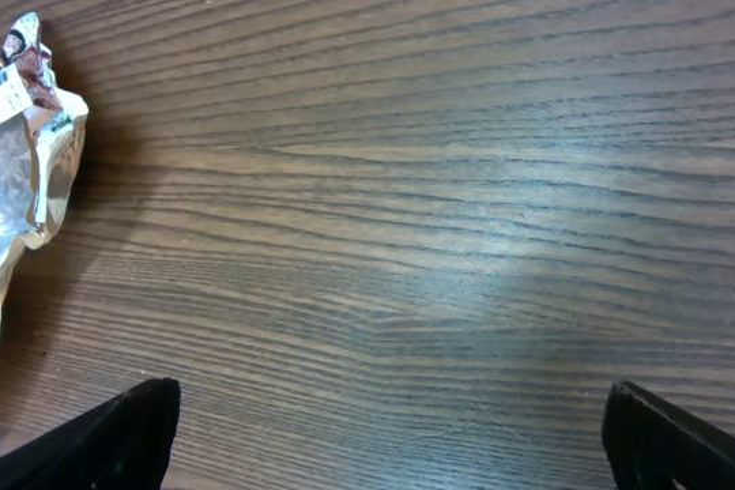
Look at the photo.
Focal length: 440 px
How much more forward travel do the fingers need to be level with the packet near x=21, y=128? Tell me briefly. The approach depth from the fingertips to the packet near x=21, y=128 is about 0.140 m.
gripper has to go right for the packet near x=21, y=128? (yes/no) No.
